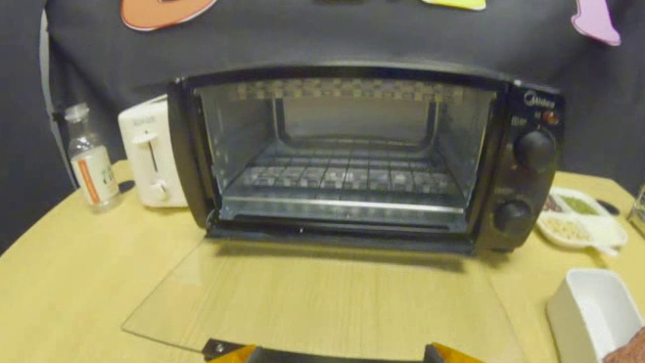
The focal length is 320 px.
Straight-line distance, the toaster oven at (x=367, y=157) to the white toaster at (x=152, y=152)? I need it in meters.
Answer:
0.289 meters.
Between the white toaster at (x=152, y=152) and the surface at (x=475, y=323), which is further from where the shot was taken?
Answer:
The white toaster at (x=152, y=152).
Please determine whether the surface at (x=589, y=101) is closer to the camera than the surface at (x=316, y=344). Yes or no?
Answer:
No.
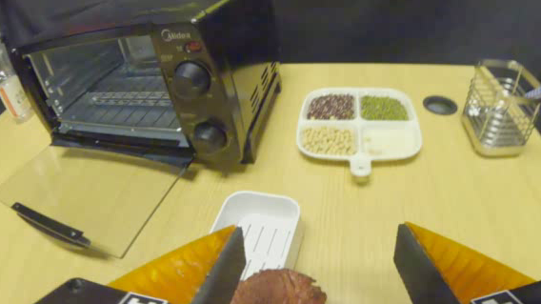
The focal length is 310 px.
Straight-line distance, the black grommet at (x=439, y=104) to the black toaster oven at (x=151, y=83)? I need it in meters.
Answer:
0.467 meters.
Between the black grommet at (x=439, y=104) and the surface at (x=201, y=266), which is further from where the shot was taken?
Answer:
The black grommet at (x=439, y=104).
Please determine whether the surface at (x=92, y=207) is closer to the camera than the wooden table at (x=513, y=212). Yes or no?
Answer:
No.
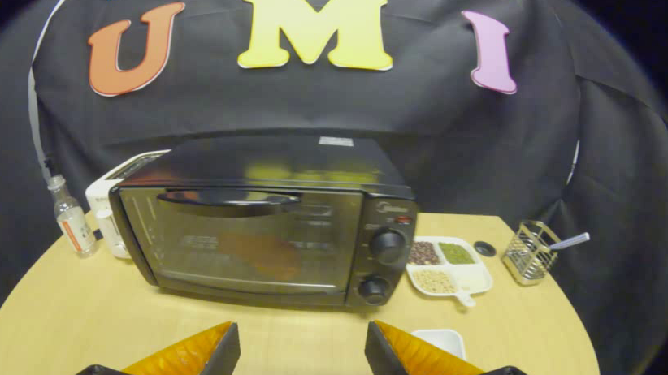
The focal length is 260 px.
Straight-line distance, the white appliance at (x=99, y=194) to the closed toaster oven at (x=264, y=230)? I need it in meters.
Answer:
0.302 meters.
Between the white appliance at (x=99, y=194) and the closed toaster oven at (x=264, y=230), which is further from where the shot was taken?
Answer:
The white appliance.
Please determine whether the surface at (x=408, y=283) is closer to the camera than the surface at (x=289, y=247). Yes or no?
Answer:
No.
